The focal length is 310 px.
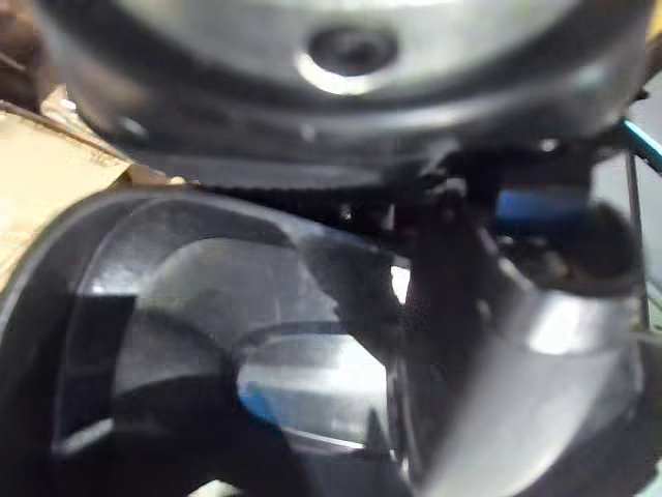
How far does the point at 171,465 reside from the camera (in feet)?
0.409

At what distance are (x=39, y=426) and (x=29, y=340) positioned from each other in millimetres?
32

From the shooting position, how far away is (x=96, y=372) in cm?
10.8

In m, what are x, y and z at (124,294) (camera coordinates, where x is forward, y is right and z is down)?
(0.110, -0.079, 0.010)

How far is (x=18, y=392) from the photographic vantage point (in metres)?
0.085

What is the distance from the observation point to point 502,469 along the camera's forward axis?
0.062 metres

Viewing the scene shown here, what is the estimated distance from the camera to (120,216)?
3.74 inches

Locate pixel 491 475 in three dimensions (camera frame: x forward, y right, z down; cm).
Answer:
(6.3, 3.0, 4.3)

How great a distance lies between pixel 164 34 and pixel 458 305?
0.060m

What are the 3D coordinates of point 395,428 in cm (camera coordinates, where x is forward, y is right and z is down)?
(9.8, 1.6, 5.1)

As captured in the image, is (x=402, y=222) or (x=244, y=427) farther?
(x=244, y=427)

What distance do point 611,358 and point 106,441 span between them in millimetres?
150

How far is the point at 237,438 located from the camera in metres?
0.137

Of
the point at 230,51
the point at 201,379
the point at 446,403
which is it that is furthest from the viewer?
the point at 201,379

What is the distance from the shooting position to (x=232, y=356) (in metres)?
0.127

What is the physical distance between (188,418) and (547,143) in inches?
5.68

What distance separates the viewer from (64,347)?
0.320 ft

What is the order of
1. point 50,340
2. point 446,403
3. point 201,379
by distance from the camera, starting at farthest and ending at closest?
point 201,379 > point 50,340 > point 446,403

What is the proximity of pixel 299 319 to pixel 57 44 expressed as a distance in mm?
100

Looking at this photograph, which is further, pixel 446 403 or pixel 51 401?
pixel 51 401

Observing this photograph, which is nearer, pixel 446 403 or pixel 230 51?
pixel 230 51

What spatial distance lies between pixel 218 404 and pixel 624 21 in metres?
0.155

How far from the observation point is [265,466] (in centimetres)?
13.9
